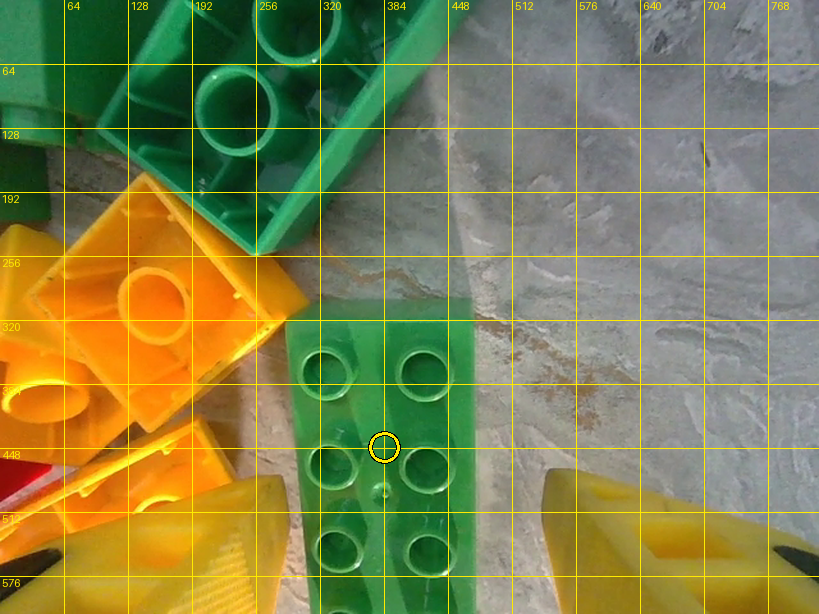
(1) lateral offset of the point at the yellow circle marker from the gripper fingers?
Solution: 0.006 m to the left
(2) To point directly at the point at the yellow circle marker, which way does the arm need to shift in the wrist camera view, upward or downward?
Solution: up
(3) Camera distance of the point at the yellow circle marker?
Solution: 0.083 m
